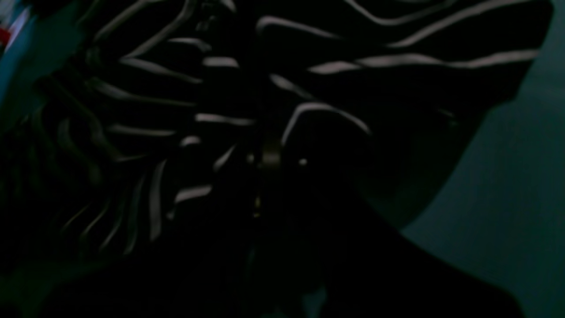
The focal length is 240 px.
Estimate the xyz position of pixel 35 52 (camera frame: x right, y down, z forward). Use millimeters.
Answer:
(-334, -145, 320)

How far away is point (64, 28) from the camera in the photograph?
12.53 inches

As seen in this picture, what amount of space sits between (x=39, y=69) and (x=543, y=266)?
1.730ft

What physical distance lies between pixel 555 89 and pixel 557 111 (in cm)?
1.8

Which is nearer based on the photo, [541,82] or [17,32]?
[541,82]

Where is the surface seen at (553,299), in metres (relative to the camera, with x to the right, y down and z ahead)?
(0.158, 0.082, 0.137)

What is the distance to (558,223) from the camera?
13.5 centimetres

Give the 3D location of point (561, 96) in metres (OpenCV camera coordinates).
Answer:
(0.185, -0.042, 0.157)

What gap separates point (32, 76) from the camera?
0.309m

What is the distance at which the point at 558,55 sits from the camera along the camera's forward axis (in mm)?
163

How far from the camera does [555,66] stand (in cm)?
16.3

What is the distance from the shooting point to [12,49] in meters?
0.329

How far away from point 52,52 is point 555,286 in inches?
21.20

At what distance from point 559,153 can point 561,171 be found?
0.011 meters

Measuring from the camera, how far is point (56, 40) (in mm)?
316

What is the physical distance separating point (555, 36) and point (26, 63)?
0.559 metres

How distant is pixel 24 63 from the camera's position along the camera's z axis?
31.9 cm

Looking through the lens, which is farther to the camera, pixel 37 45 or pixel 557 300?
pixel 37 45

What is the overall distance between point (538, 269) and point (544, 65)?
136 mm

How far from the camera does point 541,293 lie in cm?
13.6

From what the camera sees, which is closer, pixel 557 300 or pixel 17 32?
pixel 557 300
